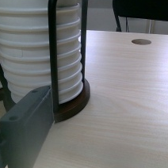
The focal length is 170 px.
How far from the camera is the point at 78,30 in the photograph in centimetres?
18.7

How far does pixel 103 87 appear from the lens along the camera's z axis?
252mm

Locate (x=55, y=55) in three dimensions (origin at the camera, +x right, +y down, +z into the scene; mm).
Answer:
(-26, -26, 160)

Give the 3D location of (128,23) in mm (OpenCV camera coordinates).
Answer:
(396, -535, 1488)

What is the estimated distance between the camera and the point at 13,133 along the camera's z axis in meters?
0.07

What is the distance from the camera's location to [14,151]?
68 millimetres

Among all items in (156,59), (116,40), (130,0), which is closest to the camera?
(156,59)

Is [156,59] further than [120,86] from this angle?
Yes

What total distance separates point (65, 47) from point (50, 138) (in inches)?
3.59

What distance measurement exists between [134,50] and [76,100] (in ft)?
0.75

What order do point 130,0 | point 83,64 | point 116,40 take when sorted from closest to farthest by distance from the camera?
point 83,64
point 116,40
point 130,0

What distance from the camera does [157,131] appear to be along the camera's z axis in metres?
0.17

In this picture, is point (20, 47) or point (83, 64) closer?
point (20, 47)

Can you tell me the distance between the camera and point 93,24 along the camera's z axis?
5.216 feet

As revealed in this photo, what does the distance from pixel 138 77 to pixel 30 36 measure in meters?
0.18

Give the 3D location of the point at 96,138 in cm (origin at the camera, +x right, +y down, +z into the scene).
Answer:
(1.2, 5.4, 17.0)

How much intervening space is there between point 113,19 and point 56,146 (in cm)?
150.7

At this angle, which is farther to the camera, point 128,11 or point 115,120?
point 128,11

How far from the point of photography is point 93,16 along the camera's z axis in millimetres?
1556

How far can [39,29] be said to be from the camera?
152 millimetres

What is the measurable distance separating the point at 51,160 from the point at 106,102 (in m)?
0.10

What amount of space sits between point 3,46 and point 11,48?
0.01 metres

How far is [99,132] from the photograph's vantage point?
177 mm
